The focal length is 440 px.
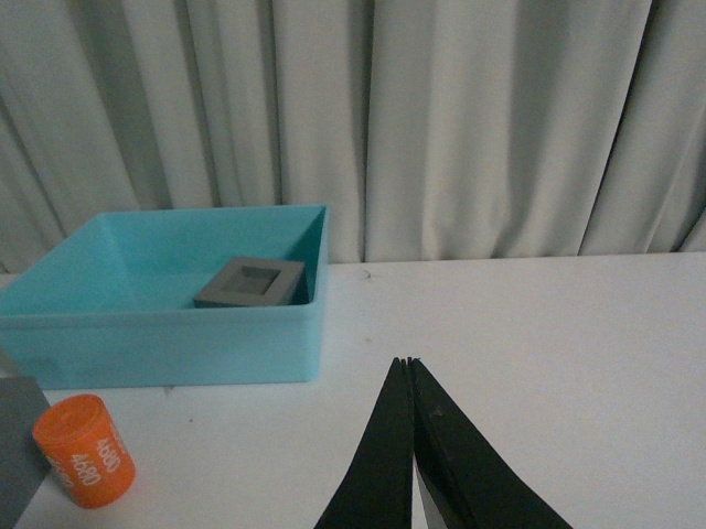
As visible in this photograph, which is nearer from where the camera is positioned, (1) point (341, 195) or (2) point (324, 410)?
(2) point (324, 410)

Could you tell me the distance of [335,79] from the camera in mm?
515

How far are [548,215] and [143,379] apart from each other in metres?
0.556

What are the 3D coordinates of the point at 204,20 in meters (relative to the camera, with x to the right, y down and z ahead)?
(-0.162, -0.272, 0.473)

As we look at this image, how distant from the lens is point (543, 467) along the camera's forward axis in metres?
0.366

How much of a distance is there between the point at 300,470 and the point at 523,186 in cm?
46.0

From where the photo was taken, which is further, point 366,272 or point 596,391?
point 366,272

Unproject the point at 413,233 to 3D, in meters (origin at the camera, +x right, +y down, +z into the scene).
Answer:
(0.085, -0.052, 0.627)

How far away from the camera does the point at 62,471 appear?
12.49 inches

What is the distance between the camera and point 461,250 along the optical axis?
65.7 centimetres

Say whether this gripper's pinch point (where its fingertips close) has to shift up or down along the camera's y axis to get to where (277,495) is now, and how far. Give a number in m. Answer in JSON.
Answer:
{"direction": "down", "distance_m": 0.160}

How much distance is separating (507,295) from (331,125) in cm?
31.6

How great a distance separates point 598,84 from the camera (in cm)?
50.6

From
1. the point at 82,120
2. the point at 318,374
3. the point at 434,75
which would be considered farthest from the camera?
the point at 82,120

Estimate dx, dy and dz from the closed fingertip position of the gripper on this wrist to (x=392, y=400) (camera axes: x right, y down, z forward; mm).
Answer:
(-1, 2, -18)

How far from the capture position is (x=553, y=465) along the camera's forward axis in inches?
14.49

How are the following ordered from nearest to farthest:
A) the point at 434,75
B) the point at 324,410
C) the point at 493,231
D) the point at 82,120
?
the point at 324,410 → the point at 434,75 → the point at 82,120 → the point at 493,231

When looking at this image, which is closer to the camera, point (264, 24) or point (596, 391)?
point (596, 391)

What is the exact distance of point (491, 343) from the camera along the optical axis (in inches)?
19.74

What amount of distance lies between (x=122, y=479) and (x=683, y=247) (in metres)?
0.777

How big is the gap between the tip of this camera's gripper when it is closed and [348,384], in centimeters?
36.7

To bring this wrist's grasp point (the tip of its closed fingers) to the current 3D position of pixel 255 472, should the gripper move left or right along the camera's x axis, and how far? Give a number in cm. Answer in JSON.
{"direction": "left", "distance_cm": 9.1}

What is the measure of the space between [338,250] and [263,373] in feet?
0.834

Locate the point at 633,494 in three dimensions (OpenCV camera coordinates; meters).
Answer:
(0.222, 0.178, 0.344)

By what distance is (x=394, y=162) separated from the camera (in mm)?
558

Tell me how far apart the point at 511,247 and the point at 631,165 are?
0.185m

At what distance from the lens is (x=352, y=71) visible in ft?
1.688
